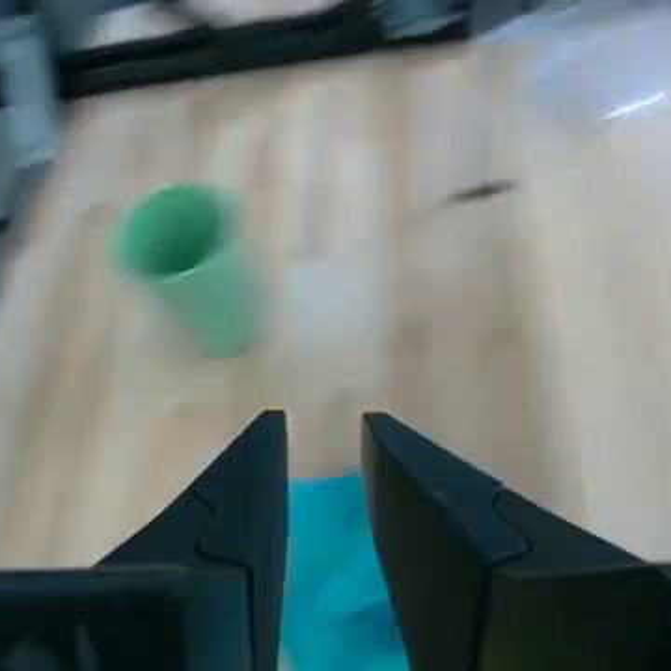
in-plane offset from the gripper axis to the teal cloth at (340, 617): 20 mm right; 193 mm down.
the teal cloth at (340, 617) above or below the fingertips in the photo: Below.
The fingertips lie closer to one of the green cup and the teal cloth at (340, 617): the teal cloth.
